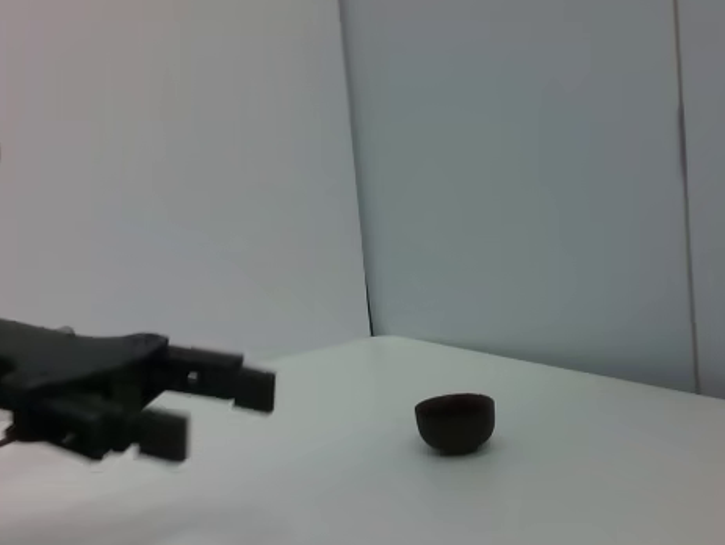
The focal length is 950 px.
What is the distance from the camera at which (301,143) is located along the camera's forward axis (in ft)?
3.03

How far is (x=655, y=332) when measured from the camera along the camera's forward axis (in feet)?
2.31

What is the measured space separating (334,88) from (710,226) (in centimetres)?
42.2

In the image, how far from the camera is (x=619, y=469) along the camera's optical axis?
21.04 inches

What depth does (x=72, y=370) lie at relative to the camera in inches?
16.39

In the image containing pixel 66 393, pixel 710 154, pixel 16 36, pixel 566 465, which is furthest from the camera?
pixel 16 36

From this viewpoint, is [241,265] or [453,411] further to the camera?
[241,265]

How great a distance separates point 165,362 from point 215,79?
18.23 inches

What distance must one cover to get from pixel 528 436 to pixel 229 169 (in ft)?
1.34

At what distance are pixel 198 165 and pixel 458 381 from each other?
307mm

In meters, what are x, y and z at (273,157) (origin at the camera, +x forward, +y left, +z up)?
(0.905, 0.084, 0.109)

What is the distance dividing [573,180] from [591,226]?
38 mm

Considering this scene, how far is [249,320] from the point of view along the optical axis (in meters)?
0.90

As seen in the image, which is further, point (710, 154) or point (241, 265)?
point (241, 265)

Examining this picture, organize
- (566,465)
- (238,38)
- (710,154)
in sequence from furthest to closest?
(238,38) → (710,154) → (566,465)

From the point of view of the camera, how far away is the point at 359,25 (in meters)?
0.92

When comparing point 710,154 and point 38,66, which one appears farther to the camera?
point 38,66

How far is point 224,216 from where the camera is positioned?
87.9 centimetres

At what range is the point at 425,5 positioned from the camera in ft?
2.77

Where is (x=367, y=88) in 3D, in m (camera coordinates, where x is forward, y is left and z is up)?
(0.930, -0.005, 0.179)

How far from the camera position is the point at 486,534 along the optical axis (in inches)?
18.40

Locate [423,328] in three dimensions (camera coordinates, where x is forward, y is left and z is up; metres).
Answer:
(0.925, -0.060, -0.055)

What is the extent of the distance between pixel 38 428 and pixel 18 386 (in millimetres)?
20
